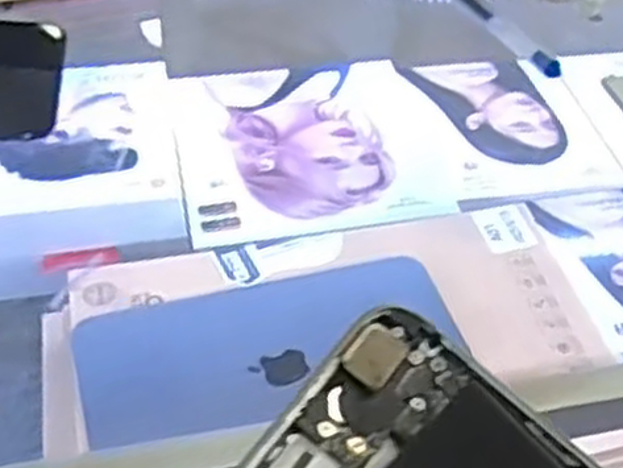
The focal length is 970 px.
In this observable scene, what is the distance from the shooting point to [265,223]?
0.64 metres

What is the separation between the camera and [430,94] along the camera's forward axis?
769mm

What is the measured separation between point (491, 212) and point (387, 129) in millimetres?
142

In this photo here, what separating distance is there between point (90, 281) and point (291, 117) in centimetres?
23.1

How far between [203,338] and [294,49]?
348 millimetres

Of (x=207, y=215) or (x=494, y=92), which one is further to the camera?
(x=494, y=92)

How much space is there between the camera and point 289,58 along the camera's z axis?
0.80 meters

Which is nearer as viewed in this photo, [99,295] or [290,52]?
[99,295]

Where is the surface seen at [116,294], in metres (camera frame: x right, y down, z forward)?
(-0.106, 0.035, 0.565)

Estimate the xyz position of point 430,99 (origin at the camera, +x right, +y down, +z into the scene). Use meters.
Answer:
(0.092, -0.103, 0.758)

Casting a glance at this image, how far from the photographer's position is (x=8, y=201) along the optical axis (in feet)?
2.12

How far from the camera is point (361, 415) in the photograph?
0.19 metres

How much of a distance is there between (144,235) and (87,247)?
0.04 m

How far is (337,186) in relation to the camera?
67.5 centimetres

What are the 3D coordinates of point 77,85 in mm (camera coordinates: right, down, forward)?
(-160, -102, 732)

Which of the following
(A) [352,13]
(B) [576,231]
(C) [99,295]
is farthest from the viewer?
(A) [352,13]

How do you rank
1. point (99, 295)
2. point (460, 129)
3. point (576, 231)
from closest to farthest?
point (99, 295) → point (576, 231) → point (460, 129)

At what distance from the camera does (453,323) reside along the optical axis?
0.53m

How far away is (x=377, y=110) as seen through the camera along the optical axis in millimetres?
742

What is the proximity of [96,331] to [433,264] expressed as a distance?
190 millimetres

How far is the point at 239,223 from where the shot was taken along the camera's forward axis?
64.7cm

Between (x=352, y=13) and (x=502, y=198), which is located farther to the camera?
(x=352, y=13)

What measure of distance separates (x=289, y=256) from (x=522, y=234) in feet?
0.47
